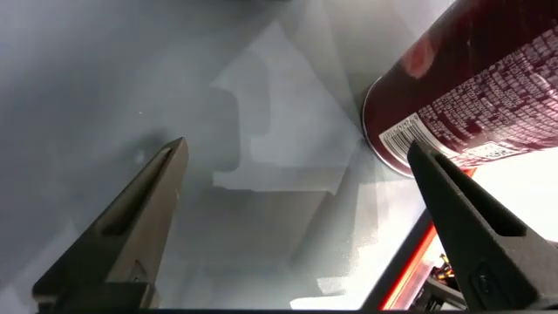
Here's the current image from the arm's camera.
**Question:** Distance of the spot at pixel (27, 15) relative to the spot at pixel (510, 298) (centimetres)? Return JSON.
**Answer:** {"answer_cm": 25.1}

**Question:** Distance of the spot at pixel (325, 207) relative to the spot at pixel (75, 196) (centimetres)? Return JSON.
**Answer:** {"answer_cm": 13.0}

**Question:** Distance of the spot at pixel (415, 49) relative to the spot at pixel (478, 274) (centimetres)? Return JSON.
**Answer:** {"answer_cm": 8.7}

